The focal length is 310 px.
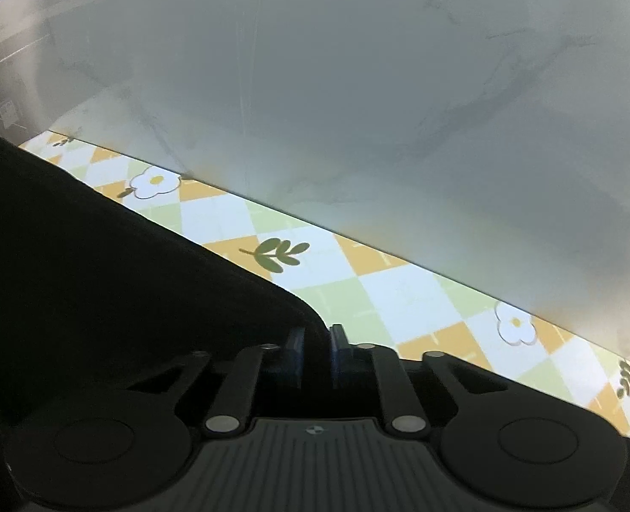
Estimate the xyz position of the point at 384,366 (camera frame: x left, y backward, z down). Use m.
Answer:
(-0.020, -0.083, 0.031)

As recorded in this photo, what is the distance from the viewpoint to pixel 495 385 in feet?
0.22

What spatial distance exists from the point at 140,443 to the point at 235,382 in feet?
0.10

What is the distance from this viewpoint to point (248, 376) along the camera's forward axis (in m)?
0.08

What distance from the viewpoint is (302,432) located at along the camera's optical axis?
53 millimetres

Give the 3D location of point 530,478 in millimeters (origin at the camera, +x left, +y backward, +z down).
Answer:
(-37, -33, 38)

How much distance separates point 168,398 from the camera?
0.06 m

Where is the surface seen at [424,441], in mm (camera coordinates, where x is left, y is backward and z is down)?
(-21, -51, 36)

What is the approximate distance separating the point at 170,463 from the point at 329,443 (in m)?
0.03

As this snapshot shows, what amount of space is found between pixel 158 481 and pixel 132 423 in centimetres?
1.8

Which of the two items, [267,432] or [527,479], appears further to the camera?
[267,432]

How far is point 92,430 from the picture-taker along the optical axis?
43 mm

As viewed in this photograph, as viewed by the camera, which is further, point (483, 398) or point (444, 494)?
point (483, 398)

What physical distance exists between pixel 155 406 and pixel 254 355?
0.04 meters

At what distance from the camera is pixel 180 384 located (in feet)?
0.22

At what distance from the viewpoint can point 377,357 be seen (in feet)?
0.29

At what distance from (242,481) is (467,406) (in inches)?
1.92

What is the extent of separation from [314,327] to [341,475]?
8.7 cm

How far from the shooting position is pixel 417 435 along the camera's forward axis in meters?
0.05

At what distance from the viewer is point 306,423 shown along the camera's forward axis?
0.06 meters
